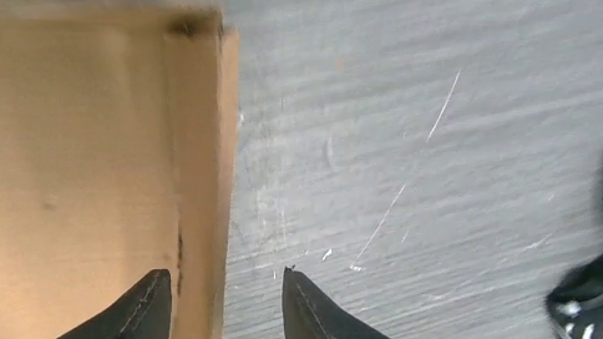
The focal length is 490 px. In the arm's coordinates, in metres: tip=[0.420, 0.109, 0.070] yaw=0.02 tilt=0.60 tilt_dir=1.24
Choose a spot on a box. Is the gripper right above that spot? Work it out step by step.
Box: pixel (35, 145)
Spot straight below the gripper: (206, 245)
Error right in the picture ≈ -0.057 m
Error up in the picture ≈ 0.034 m
Picture right, in the arm's axes = (cos(yaw), sin(yaw)) = (cos(0.02), sin(0.02)) = (1.000, 0.020)
Picture up, in the arm's axes = (-sin(yaw), cos(yaw)) = (-0.020, 1.000)
Move = error right × picture right + error up × picture up = -0.057 × (1.000, 0.020) + 0.034 × (-0.020, 1.000) = (-0.058, 0.033) m
Goal = tip + move = (0.420, 0.109) + (-0.058, 0.033) = (0.362, 0.142) m
Length of the move = √((-0.058)² + 0.033²) = 0.067 m
Lined up (within 0.02 m)? 0.067 ≥ 0.02, so no
